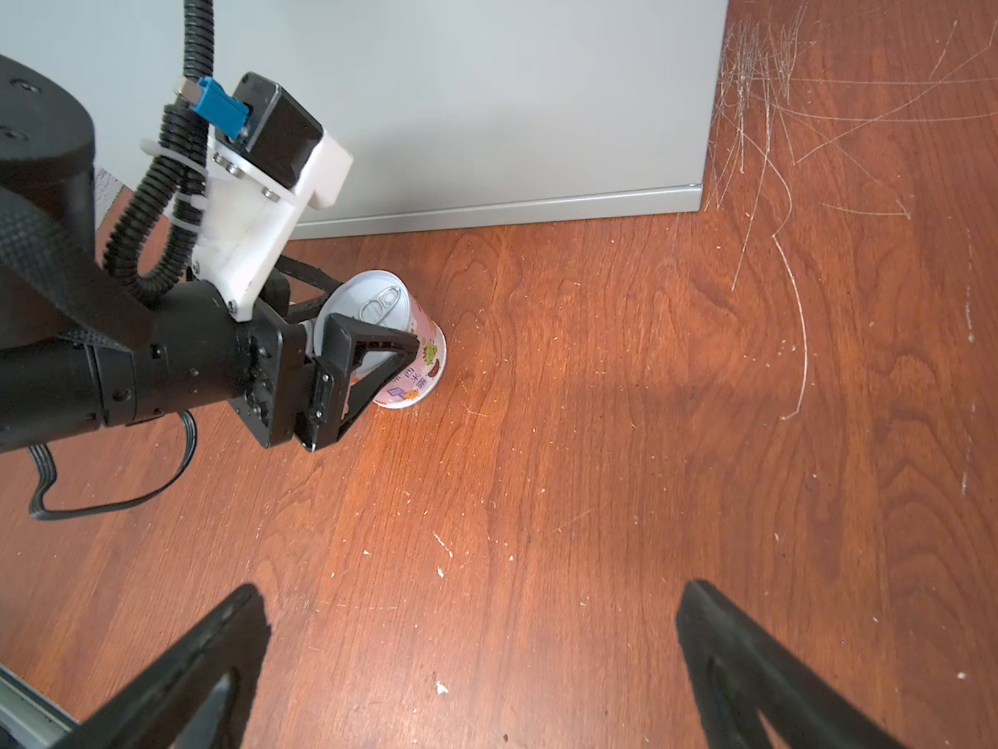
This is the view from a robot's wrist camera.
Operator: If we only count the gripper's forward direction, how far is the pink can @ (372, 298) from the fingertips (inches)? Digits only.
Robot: 8.6
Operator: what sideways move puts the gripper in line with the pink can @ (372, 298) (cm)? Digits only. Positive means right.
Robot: -6.4
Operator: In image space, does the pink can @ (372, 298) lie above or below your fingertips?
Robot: above
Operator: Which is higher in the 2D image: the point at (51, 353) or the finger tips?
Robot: the point at (51, 353)
